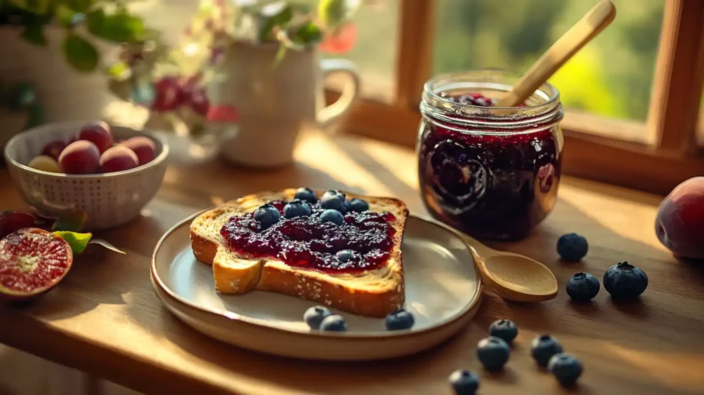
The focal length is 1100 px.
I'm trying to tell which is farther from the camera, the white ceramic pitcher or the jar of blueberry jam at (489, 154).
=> The white ceramic pitcher, it's more distant.
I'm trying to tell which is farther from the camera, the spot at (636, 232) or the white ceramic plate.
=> The spot at (636, 232), it's more distant.
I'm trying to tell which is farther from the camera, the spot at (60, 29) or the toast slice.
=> The spot at (60, 29), it's more distant.
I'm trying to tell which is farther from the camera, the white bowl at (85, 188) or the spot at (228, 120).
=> The spot at (228, 120), it's more distant.
